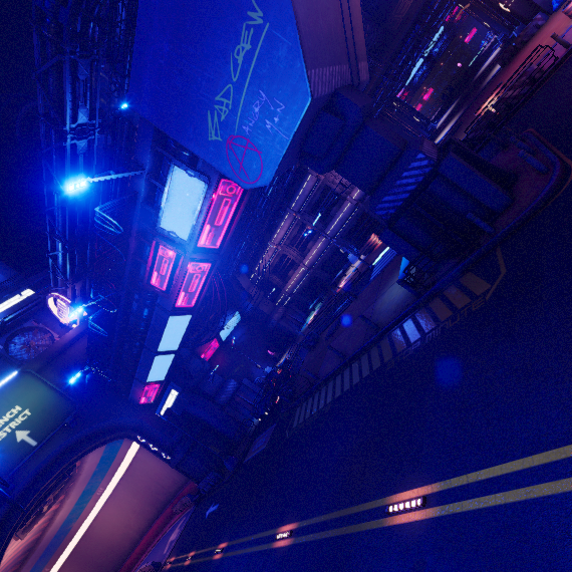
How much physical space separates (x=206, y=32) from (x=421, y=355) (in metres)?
12.0

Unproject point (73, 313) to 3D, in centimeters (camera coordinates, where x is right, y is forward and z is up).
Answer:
(-1086, 1649, -142)

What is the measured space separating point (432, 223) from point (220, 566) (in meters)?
17.8

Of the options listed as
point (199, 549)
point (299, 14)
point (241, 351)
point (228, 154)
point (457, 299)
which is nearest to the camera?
point (299, 14)

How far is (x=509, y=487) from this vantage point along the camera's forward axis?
5.28m

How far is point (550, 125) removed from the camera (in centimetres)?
1283

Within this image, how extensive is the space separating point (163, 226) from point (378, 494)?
13.0 m

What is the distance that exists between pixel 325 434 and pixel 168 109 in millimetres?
13940

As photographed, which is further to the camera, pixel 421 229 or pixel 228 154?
pixel 421 229

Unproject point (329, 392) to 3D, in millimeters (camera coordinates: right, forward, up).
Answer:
(2216, 16196, -5435)

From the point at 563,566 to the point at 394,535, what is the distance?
346 centimetres

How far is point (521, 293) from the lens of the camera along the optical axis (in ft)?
26.5

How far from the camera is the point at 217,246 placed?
51.8 feet

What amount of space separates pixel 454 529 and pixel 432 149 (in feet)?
41.4

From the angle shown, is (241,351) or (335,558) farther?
(241,351)

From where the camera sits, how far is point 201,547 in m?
19.3

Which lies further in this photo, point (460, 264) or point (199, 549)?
point (199, 549)

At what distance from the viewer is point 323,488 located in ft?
35.1

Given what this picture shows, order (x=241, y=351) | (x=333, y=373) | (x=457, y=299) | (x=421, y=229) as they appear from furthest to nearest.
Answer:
(x=241, y=351)
(x=333, y=373)
(x=421, y=229)
(x=457, y=299)

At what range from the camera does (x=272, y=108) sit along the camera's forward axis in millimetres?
10220

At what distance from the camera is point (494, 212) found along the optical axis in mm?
11615

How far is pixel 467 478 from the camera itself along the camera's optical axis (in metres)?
6.09

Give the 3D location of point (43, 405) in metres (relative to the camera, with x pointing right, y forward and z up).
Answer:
(-19.05, 25.22, -9.45)
